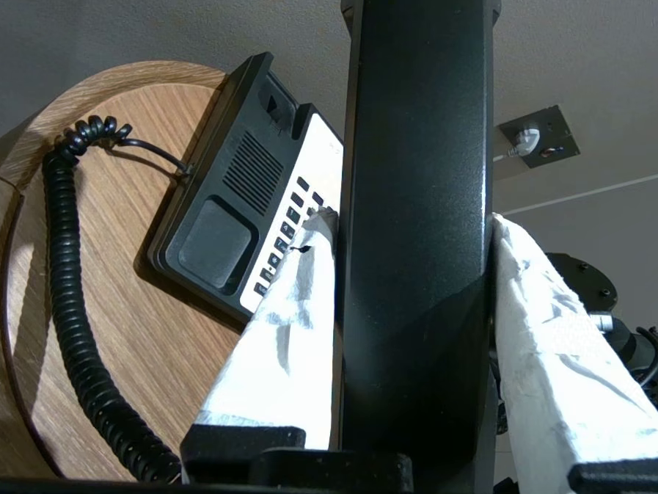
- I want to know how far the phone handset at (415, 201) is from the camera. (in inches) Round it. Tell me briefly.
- In this image, the depth of the phone handset at (415, 201) is roughly 4 in.
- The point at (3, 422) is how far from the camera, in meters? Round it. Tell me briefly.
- The point at (3, 422) sits 0.26 m from the camera.
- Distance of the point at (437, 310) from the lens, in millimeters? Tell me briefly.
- From the lens, the point at (437, 310) is about 98 mm away.
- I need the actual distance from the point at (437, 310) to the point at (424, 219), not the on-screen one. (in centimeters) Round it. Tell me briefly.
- From the point at (437, 310) to the point at (424, 219) it is 2 cm.
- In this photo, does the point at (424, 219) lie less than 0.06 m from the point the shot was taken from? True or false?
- False
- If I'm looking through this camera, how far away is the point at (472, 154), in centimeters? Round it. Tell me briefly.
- Seen from the camera, the point at (472, 154) lies at a depth of 10 cm.
